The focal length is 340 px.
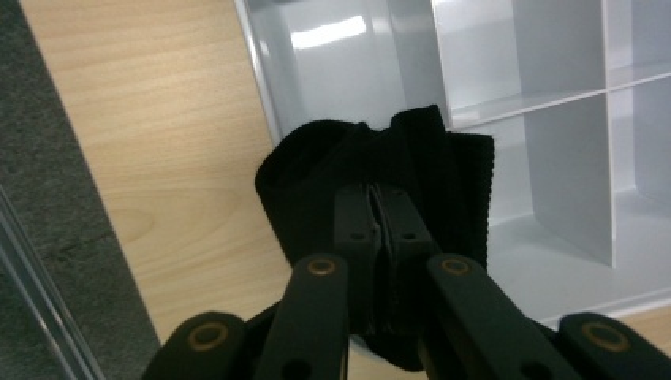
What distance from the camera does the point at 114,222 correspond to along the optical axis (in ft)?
0.60

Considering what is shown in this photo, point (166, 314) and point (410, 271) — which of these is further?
point (166, 314)

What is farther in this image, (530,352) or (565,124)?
(565,124)

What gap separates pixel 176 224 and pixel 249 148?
0.06 m

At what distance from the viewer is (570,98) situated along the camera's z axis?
5.03 inches

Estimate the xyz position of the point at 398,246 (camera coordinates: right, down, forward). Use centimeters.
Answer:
(1.4, 1.2, 7.6)

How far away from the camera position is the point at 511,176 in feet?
0.62

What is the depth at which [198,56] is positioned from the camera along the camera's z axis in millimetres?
165

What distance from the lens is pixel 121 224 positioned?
0.18m

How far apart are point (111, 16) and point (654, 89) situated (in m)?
0.27

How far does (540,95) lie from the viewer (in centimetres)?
15.3

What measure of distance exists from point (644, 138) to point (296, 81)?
18.8 centimetres

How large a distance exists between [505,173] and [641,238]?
0.07 m

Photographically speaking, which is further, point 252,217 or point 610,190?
point 252,217

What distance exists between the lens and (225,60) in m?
0.17

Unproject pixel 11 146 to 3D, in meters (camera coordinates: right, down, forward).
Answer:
(-0.738, -0.100, 0.777)

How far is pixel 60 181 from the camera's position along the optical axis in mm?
800

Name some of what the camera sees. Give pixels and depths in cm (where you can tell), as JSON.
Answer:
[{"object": "grey divided tray", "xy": [554, 149], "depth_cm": 16.4}, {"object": "black cloth", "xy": [348, 167]}]
